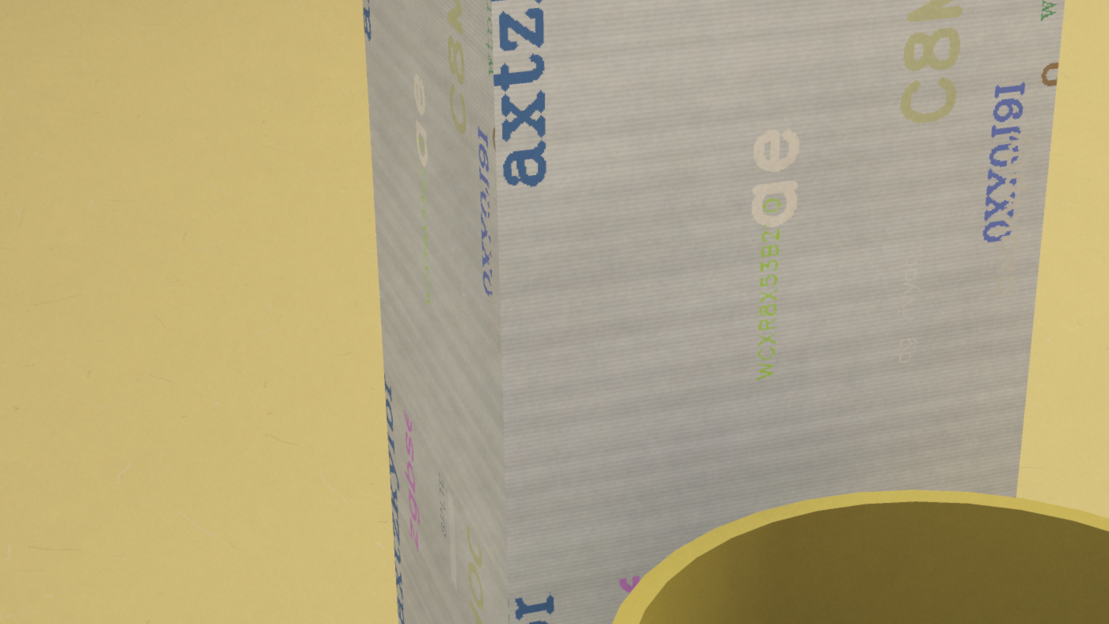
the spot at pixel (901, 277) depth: 25.1 cm.
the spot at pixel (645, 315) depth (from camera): 24.1 cm.
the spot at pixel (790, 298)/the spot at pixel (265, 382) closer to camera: The spot at pixel (790, 298).
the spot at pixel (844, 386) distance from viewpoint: 25.5 cm.
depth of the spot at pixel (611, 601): 25.7 cm.
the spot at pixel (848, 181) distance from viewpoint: 24.3 cm.
